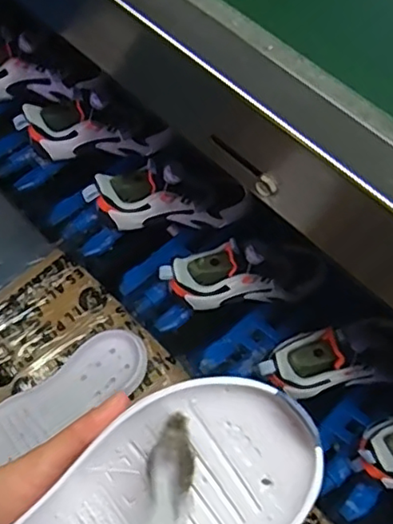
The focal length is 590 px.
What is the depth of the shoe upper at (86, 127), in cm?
80.8
